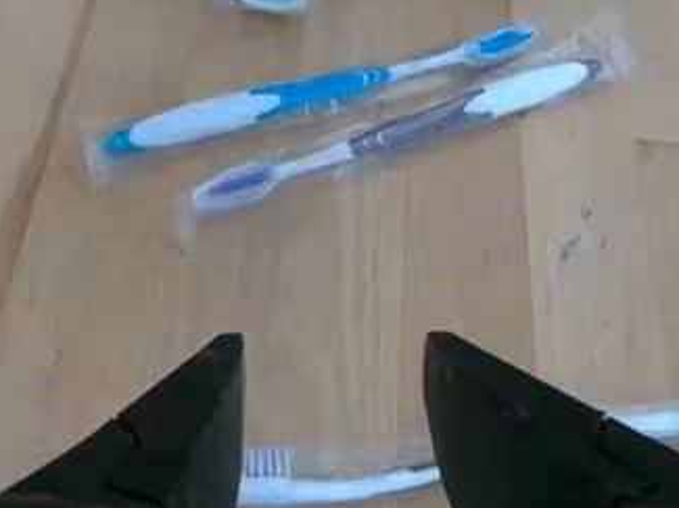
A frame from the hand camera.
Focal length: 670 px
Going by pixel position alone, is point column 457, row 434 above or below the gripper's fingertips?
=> below
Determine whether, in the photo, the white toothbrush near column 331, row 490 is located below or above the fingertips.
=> below
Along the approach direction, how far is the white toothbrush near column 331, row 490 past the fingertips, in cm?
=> 7.3
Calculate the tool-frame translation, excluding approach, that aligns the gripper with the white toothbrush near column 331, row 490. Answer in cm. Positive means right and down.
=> 0.9, 9.0
